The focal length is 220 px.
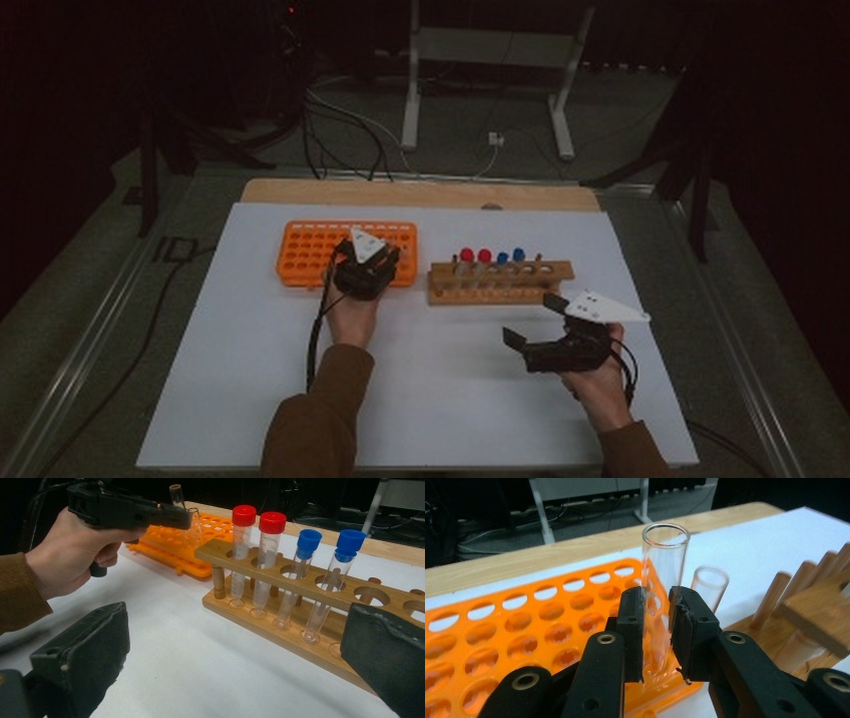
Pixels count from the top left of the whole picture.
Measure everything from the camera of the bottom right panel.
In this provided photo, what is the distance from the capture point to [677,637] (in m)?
0.08

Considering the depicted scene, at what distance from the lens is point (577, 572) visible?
18.8 centimetres

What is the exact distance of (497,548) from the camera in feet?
4.76

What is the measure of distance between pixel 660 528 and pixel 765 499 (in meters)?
1.33

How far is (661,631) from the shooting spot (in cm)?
8.0

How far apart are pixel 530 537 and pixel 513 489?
51.7 cm

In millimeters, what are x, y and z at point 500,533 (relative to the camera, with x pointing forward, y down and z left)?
(1594, -481, 1010)

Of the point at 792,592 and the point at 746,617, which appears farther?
the point at 746,617

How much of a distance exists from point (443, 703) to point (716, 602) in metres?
0.14

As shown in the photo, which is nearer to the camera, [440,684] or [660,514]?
[440,684]

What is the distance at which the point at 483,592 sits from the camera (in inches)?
9.15

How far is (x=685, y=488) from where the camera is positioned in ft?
7.48

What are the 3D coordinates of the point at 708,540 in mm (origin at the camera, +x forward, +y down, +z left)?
(331, -89, -108)

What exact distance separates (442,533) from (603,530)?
38.40 inches

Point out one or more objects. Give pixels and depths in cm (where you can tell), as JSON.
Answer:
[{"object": "clear uncapped test tube", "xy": [663, 558]}, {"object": "orange rack", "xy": [525, 633], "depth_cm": 14.1}]

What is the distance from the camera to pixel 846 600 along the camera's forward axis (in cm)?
11.7

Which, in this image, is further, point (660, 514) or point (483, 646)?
point (660, 514)

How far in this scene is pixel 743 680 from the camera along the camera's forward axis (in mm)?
53
